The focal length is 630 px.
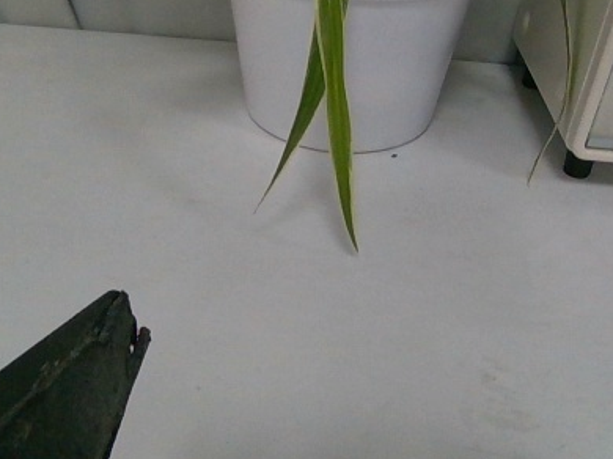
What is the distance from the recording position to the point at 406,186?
396mm

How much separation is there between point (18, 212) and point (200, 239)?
0.11 meters

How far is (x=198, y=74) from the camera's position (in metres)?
0.52

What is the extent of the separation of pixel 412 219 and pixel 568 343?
113 millimetres

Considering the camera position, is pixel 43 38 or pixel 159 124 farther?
pixel 43 38

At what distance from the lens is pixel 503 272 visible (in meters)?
0.33

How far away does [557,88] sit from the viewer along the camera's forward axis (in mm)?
404

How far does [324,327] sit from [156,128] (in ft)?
0.72

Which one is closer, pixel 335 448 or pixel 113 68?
pixel 335 448

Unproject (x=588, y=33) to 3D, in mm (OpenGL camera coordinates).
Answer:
(163, 113, -351)

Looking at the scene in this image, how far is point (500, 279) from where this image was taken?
0.33m

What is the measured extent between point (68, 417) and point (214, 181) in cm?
31.3

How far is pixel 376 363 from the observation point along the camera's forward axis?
0.28 m

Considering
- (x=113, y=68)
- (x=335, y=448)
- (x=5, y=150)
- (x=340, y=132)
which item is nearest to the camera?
(x=335, y=448)

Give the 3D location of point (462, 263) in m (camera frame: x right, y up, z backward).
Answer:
(0.084, -0.018, -0.337)

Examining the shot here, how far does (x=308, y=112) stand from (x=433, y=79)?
148 millimetres

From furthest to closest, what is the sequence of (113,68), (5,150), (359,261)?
(113,68) → (5,150) → (359,261)

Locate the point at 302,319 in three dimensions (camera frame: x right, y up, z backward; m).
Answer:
(-0.002, -0.042, -0.297)

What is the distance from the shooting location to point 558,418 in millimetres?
258

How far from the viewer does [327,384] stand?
0.27 meters

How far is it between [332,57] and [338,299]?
11.5 centimetres

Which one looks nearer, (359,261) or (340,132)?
(340,132)

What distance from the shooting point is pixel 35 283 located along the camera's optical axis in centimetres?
31.0
